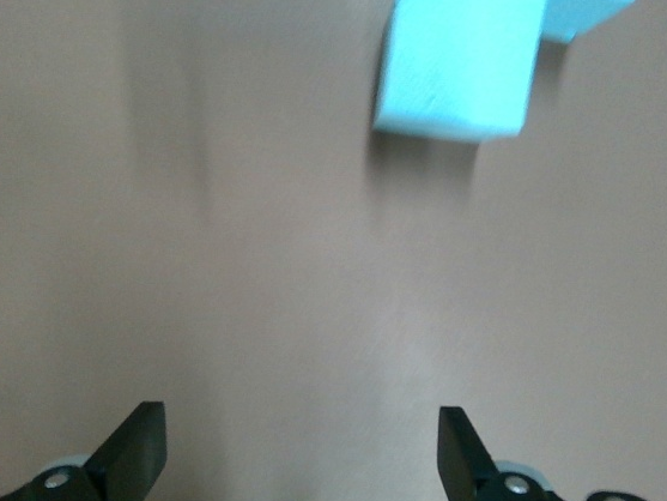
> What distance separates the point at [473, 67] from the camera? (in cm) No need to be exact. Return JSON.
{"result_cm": 19}
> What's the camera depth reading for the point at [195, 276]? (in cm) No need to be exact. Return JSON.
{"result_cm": 27}
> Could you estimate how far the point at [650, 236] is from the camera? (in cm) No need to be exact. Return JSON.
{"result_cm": 26}
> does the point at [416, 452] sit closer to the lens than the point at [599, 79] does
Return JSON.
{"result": false}
